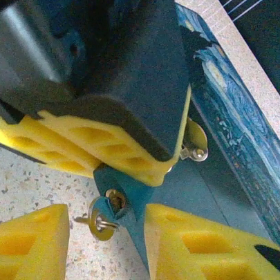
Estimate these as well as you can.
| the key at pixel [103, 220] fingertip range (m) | 0.002 |
